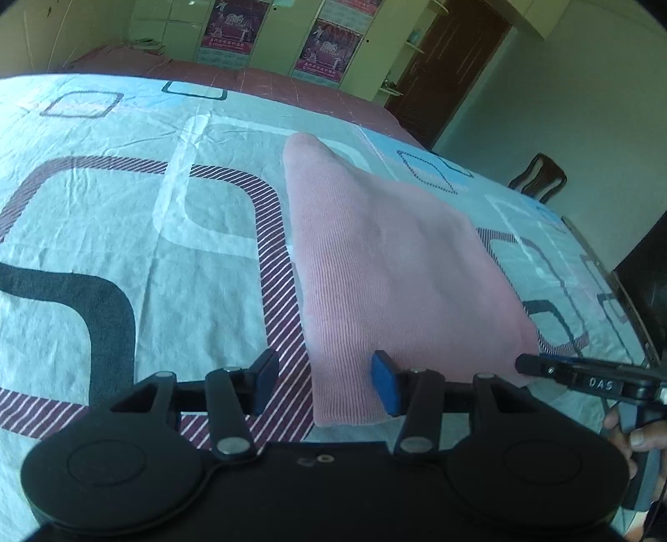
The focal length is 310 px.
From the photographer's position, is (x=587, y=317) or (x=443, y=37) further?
(x=443, y=37)

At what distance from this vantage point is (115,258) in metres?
0.17

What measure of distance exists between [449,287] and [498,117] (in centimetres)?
332.1

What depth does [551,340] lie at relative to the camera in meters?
0.34

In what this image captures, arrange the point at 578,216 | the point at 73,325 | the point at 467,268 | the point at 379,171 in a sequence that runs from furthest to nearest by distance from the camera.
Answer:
the point at 578,216
the point at 379,171
the point at 467,268
the point at 73,325

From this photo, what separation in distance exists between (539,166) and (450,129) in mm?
1347

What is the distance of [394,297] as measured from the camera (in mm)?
203

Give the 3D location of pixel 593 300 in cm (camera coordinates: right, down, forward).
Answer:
(63.7, 4.1, 53.9)

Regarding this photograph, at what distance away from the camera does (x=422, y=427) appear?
0.220 feet

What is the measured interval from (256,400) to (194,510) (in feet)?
0.21

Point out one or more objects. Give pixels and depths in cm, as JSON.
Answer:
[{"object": "folded pink ribbed garment", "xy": [388, 267], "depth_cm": 21.9}, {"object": "patterned bedsheet", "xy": [125, 234], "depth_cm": 18.7}, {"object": "wooden chair", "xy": [538, 177], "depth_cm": 210.3}]

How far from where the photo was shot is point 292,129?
40.5 cm

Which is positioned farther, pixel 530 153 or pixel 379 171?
pixel 530 153

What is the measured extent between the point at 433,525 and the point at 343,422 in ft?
0.38

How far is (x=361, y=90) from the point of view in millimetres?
2221

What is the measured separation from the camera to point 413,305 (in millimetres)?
207

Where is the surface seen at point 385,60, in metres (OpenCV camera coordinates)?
(0.480, -1.821, 2.030)

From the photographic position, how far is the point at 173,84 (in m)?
0.38
